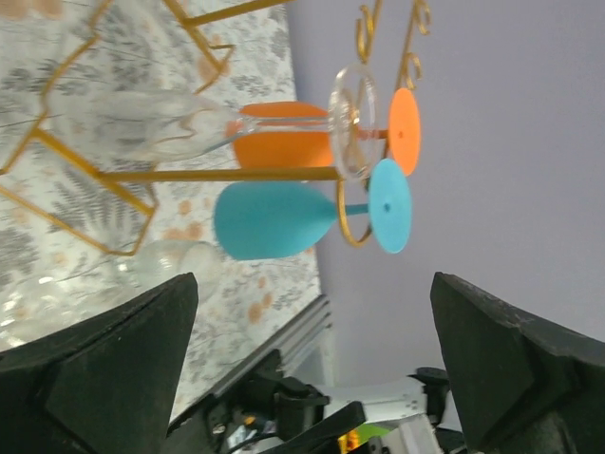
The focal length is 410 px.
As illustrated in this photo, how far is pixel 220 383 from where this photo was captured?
654 millimetres

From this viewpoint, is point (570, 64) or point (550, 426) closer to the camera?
point (550, 426)

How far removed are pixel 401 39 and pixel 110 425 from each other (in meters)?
0.772

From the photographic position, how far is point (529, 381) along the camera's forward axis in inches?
3.05

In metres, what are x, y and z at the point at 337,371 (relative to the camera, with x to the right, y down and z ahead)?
(0.088, 0.359, 1.005)

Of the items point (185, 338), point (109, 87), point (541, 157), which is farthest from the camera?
point (541, 157)

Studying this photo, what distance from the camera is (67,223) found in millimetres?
447

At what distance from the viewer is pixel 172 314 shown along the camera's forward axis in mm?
123

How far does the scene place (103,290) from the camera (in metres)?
0.483

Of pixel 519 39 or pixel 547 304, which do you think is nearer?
pixel 519 39

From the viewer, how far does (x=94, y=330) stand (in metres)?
0.090

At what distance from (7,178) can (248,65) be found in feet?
1.390

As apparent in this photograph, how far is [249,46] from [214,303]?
43.3 cm

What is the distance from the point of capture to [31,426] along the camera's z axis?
6.5 centimetres

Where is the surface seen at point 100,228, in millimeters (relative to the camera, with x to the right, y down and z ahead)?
(-232, 2, 479)

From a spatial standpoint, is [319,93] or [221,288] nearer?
[221,288]

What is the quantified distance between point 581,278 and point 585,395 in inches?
29.62

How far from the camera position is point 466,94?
27.25 inches

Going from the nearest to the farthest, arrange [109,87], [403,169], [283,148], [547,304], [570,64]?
1. [403,169]
2. [283,148]
3. [109,87]
4. [570,64]
5. [547,304]

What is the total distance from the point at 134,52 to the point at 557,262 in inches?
28.65

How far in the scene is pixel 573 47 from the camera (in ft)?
1.958

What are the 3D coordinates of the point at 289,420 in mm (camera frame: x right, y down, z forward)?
(-19, 289, 606)

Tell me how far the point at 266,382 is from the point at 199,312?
6.88 inches
